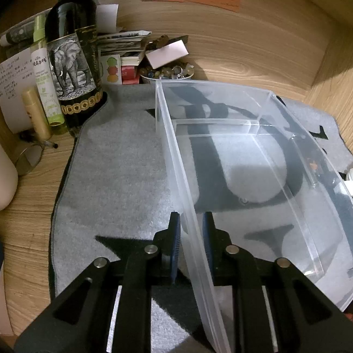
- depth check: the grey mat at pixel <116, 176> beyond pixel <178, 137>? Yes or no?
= no
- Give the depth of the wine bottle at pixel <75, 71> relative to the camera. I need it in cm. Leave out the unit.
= 14.4
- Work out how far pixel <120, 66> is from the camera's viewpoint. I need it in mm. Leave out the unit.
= 222
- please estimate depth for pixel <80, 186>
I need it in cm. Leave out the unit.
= 16.9
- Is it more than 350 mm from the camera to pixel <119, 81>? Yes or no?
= no
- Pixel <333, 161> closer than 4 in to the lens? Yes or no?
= no
